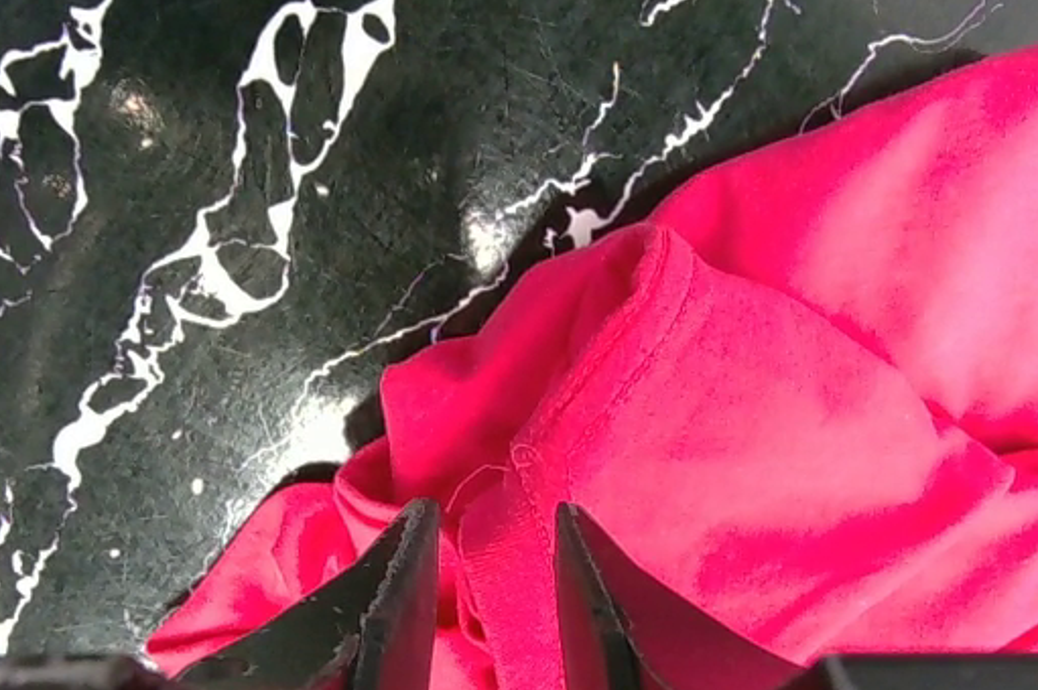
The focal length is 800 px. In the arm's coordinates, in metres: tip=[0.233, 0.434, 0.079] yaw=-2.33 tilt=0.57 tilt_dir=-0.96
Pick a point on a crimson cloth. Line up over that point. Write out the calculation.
Crimson cloth: at (839, 390)
Going straight down, the gripper lands at: (477, 466)
Gap right in the image ≈ 0.080 m
Gap up in the image ≈ 0.016 m
Image right, in the arm's axes = (cos(yaw), sin(yaw)) = (cos(-2.33), sin(-2.33)) = (-0.688, -0.725)
Image up, in the arm's axes = (-sin(yaw), cos(yaw)) = (0.725, -0.688)
Move = gap right · image right + gap up · image up = 0.080 · (-0.688, -0.725) + 0.016 · (0.725, -0.688) = (-0.043, -0.069) m
New position = tip + move = (0.233, 0.434) + (-0.043, -0.069) = (0.190, 0.365) m
Distance to move = √((-0.043)² + (-0.069)²) = 0.081 m
Lined up to begin with (within 0.02 m)? 0.081 ≥ 0.02, so no
